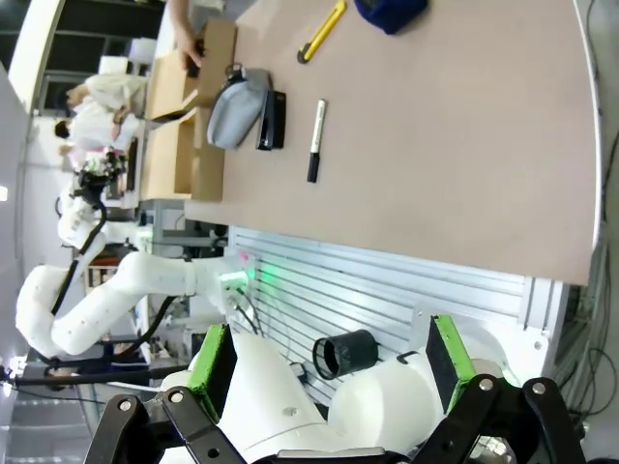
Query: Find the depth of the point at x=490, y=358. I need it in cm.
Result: Somewhere near 42.3 cm.
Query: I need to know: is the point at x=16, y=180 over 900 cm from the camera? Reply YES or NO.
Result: NO
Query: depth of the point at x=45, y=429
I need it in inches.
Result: Approximately 102.6 in.
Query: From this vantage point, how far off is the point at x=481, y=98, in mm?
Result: 331 mm from the camera.
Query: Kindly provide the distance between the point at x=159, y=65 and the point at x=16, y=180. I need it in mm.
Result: About 4937 mm.
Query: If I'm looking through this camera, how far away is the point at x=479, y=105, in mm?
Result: I'd estimate 334 mm.
